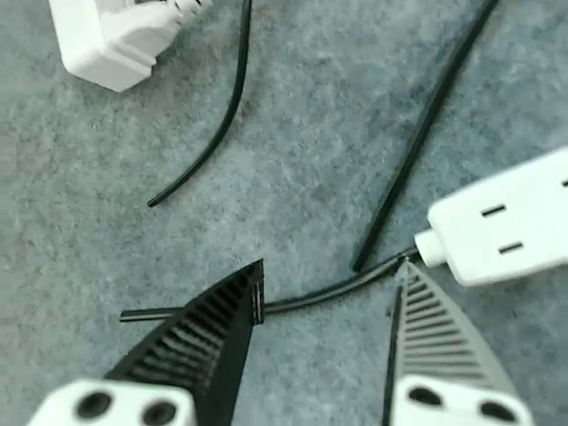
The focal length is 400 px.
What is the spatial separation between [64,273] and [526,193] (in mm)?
202

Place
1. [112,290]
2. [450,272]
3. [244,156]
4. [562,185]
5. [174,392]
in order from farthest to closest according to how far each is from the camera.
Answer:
[112,290] > [244,156] > [450,272] > [562,185] > [174,392]

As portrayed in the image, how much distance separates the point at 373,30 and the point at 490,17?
3.7 cm

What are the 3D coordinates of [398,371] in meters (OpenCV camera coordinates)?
(0.023, 0.032, 0.082)

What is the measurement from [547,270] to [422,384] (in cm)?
8.1

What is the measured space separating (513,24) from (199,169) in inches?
4.90

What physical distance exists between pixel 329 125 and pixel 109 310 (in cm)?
13.5

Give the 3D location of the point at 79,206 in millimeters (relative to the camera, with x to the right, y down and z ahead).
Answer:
(-99, -3, 195)

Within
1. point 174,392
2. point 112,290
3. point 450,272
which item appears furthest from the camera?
point 112,290

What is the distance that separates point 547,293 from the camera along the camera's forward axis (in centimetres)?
13.2

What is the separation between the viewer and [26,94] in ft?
0.658

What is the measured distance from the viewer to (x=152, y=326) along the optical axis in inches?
7.32

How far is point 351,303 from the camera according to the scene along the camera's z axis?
0.153 metres

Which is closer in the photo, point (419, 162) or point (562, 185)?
point (562, 185)

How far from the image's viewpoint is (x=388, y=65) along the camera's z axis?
5.58 inches

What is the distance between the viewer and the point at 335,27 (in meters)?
0.147

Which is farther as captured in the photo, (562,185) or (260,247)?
(260,247)

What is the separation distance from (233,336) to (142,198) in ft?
0.337

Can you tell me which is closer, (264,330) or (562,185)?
(562,185)

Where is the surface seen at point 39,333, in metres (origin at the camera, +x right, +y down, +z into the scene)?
(-0.128, 0.063, 0.211)

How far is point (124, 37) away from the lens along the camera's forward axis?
0.473 ft

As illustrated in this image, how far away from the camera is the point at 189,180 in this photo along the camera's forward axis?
173mm

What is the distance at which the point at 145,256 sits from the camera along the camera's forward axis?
0.184m
